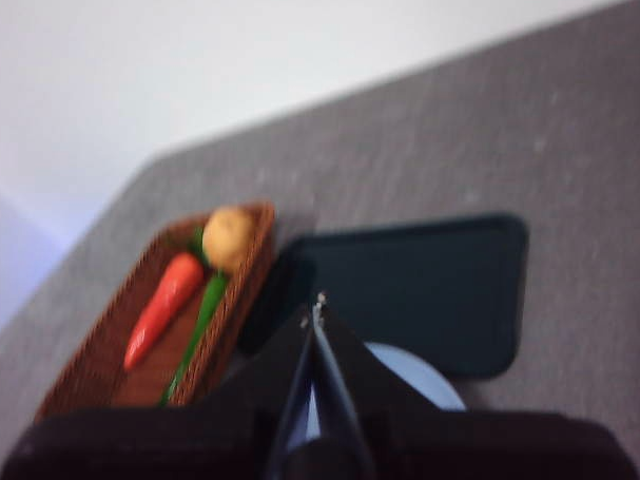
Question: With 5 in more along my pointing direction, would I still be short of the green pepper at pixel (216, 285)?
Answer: Yes.

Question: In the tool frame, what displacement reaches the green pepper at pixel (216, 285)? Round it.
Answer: The TCP reaches the green pepper at pixel (216, 285) after a tool-frame translation of 10 cm to the left, 17 cm down and 34 cm forward.

